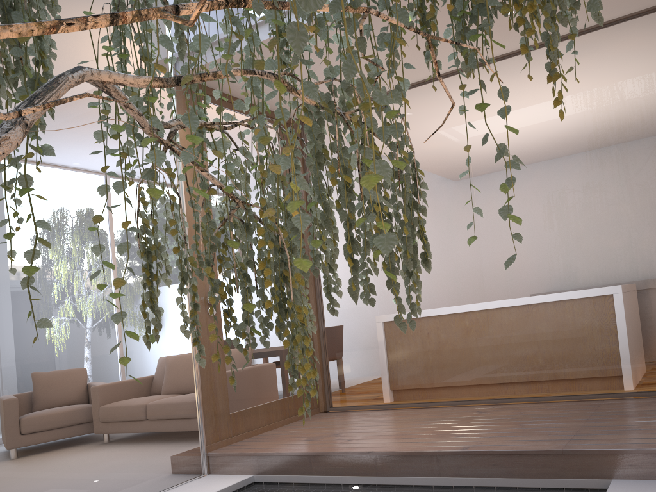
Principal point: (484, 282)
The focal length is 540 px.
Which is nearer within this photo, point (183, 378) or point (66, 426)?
point (66, 426)

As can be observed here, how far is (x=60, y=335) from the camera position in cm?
274

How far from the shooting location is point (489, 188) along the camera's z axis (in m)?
3.88

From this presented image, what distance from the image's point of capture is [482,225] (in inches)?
154

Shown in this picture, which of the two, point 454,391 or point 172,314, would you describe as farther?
point 454,391

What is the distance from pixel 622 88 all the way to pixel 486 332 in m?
1.87

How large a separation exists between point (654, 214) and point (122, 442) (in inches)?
132

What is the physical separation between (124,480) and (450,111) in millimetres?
3015

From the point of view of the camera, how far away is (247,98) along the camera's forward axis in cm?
153

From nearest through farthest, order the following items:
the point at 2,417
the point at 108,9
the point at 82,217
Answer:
1. the point at 2,417
2. the point at 82,217
3. the point at 108,9

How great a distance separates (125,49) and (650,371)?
123 inches

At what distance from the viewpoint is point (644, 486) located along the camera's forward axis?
2293 mm

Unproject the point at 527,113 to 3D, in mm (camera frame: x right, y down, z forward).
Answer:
(312, -1178, 3762)

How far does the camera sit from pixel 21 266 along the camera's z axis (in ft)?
8.60

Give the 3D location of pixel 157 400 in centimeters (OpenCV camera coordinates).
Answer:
(-189, 69, 317)

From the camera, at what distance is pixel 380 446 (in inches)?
118

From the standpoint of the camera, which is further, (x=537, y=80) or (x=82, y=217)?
(x=537, y=80)

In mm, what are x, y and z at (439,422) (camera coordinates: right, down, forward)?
(-238, 898, 3453)

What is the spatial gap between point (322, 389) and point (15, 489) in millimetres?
2109

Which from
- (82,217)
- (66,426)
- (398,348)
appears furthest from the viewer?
(398,348)

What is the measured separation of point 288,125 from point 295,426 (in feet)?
7.97

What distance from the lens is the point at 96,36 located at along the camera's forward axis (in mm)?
3088

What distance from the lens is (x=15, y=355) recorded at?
256 cm
